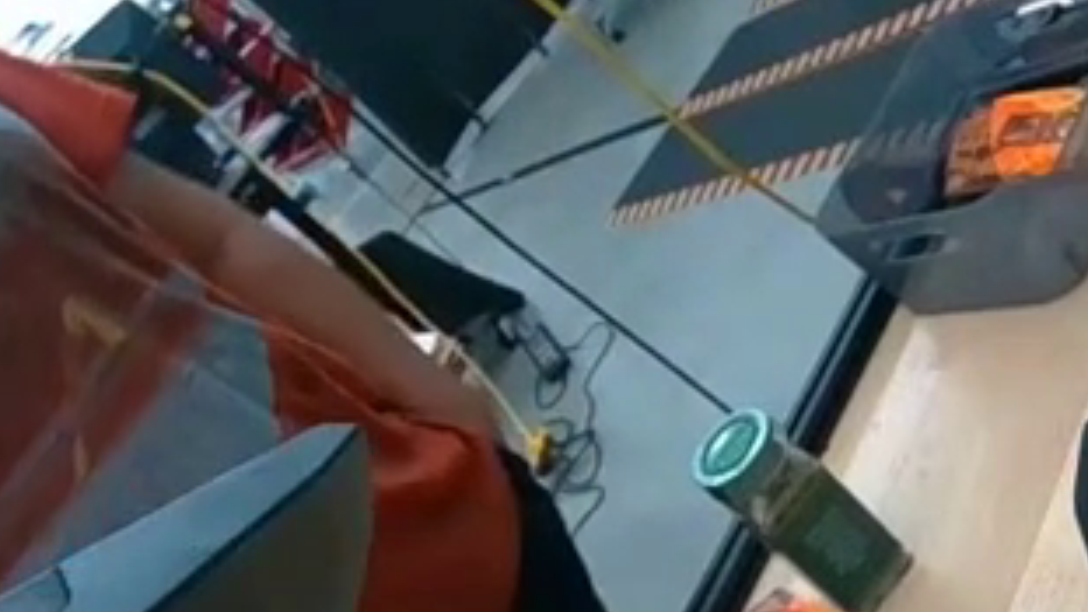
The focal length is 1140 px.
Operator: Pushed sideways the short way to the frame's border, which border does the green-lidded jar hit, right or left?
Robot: Right.
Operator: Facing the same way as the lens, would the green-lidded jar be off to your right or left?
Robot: Right.
